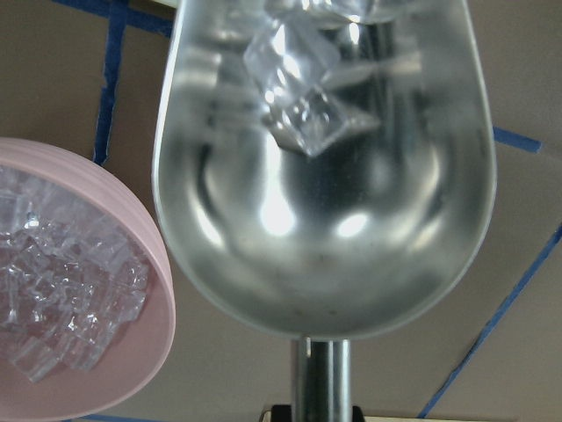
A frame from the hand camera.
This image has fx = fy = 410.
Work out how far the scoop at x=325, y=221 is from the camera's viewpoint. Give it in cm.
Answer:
Roughly 14.8 cm
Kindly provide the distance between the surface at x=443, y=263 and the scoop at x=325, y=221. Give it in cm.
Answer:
Roughly 4.2 cm
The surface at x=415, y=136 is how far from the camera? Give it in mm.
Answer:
Roughly 157 mm
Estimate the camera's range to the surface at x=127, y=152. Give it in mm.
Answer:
Roughly 293 mm
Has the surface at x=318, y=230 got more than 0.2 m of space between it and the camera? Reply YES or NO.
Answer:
NO
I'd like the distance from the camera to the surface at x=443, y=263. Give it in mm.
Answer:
Roughly 135 mm
